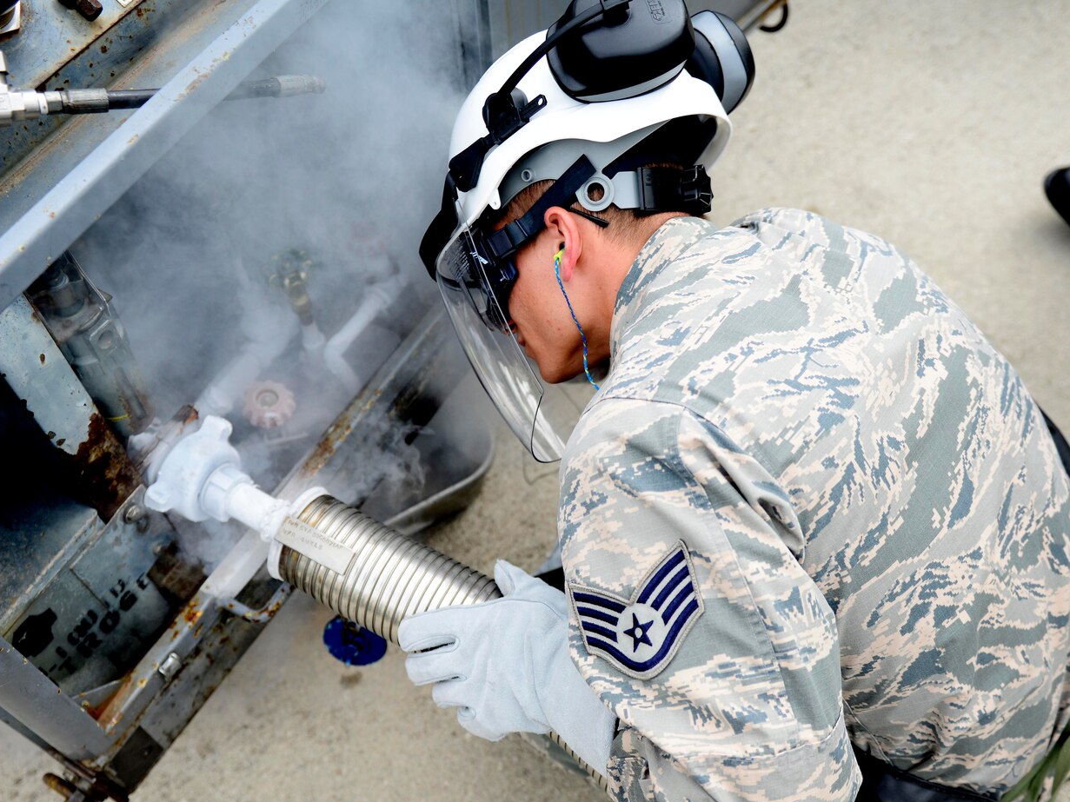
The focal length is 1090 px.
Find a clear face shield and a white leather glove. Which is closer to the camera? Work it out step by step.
Clear face shield: pixel (496, 340), depth: about 122.6 cm
White leather glove: pixel (510, 666), depth: about 108.4 cm
Depths: 108.4 < 122.6
Closer to the camera: white leather glove
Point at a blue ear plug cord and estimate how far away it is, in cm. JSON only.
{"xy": [574, 321], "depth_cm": 108.3}
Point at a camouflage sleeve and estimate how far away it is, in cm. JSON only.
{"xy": [702, 643], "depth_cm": 85.5}
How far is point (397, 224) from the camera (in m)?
1.483
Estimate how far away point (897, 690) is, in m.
0.991
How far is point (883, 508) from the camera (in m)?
0.908
